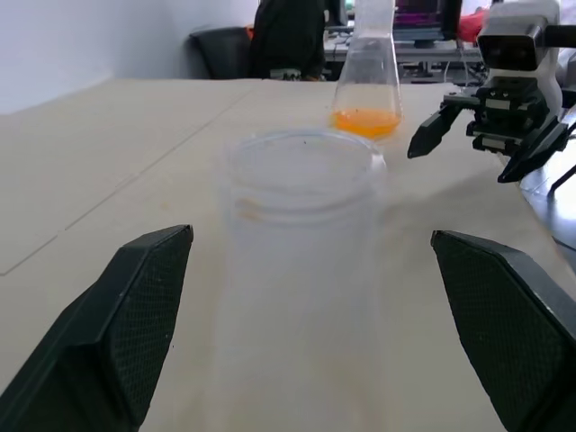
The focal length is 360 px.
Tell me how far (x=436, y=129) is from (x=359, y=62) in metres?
0.147

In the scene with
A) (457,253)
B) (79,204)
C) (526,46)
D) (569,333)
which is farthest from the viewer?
(79,204)

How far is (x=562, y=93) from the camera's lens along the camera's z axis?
0.279 m

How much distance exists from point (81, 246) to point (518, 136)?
35.5cm

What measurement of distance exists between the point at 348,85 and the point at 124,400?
0.425 m

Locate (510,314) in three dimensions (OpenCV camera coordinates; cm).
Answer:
(4.3, 1.9, 6.7)

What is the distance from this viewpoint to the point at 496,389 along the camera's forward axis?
2.79 inches

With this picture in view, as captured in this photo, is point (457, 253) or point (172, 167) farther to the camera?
point (172, 167)

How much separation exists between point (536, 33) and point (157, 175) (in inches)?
14.15

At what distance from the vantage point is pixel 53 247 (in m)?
0.277

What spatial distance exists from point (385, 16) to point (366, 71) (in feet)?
0.193

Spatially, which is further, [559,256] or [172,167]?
[172,167]

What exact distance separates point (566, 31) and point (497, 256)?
262mm

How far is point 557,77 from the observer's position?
27.3cm

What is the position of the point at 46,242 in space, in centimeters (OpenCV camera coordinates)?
(-19.4, 2.0, 28.3)

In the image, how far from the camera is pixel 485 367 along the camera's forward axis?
74mm

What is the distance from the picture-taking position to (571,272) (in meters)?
0.243

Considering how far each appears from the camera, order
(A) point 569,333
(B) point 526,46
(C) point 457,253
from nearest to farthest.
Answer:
(A) point 569,333, (C) point 457,253, (B) point 526,46

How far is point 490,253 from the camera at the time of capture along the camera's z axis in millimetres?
75

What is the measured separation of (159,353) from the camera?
75 mm

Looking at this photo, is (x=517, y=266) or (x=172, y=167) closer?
(x=517, y=266)

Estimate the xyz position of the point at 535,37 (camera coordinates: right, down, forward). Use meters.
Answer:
(0.172, -0.124, 0.238)

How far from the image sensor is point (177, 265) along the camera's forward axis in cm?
8.9
